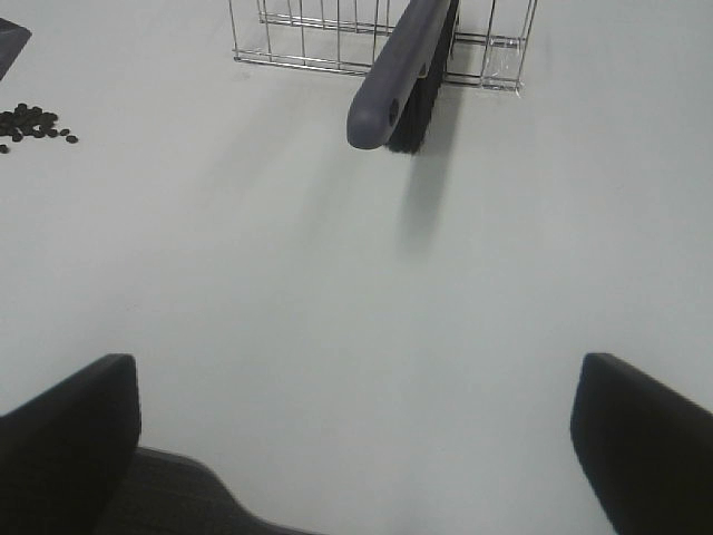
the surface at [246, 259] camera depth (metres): 0.427
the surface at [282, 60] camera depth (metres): 0.592
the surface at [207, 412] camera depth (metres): 0.352
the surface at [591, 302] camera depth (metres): 0.405
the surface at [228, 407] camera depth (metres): 0.355
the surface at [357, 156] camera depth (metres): 0.500
